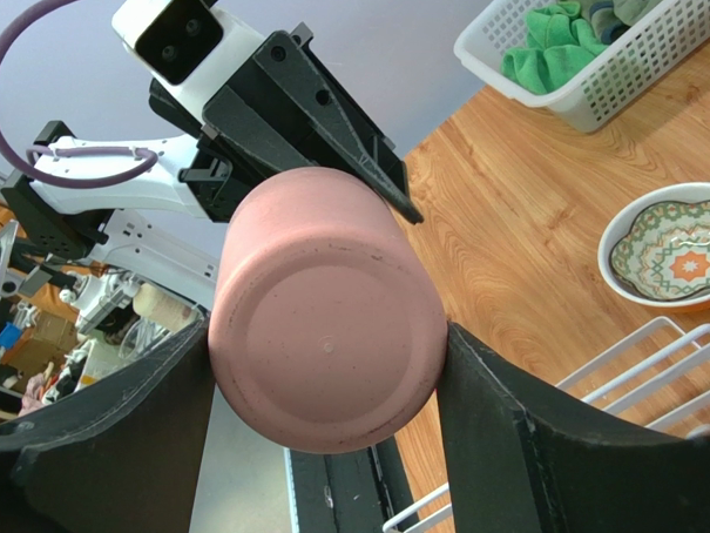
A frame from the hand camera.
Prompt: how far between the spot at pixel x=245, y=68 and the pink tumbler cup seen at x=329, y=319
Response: about 18.5 cm

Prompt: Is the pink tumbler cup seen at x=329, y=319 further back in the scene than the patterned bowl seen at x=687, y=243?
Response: nope

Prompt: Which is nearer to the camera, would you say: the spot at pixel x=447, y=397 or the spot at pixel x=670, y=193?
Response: the spot at pixel x=447, y=397

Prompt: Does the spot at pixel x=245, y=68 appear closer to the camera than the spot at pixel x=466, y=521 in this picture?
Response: nope

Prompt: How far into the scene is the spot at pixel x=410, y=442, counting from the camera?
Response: about 55.9 cm

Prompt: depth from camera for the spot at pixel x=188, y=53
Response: about 26.0 cm

